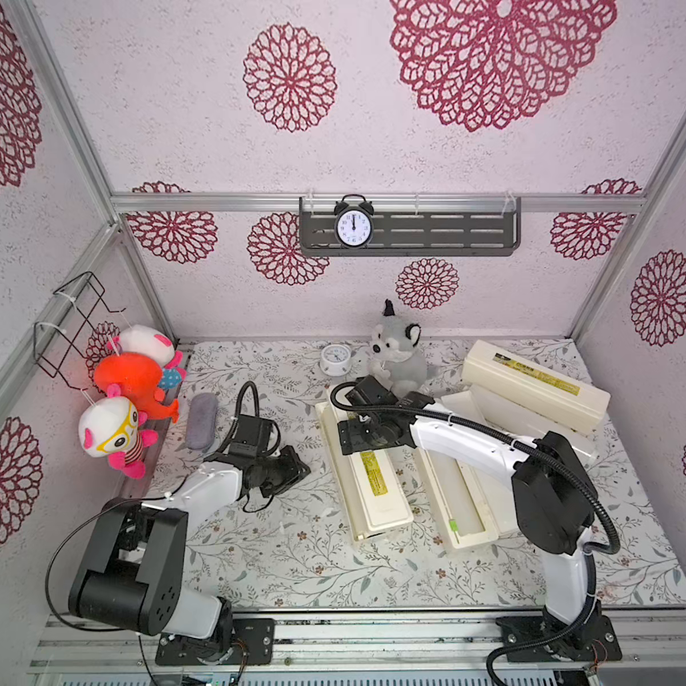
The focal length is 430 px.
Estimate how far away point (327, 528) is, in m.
0.890
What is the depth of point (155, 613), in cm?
43.9
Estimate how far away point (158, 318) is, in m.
1.191
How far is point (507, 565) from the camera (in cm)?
84.2
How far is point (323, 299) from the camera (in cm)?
118.0
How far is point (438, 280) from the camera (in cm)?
114.5
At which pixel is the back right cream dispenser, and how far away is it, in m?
(578, 407), 0.991 m
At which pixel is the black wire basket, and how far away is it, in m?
(60, 341), 0.766 m
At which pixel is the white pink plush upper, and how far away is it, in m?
(144, 340), 0.960 m
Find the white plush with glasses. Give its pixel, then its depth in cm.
(111, 429), 80.8 cm
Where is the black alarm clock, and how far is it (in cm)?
(354, 224), 91.6 cm
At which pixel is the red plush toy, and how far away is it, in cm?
(138, 378), 90.2 cm
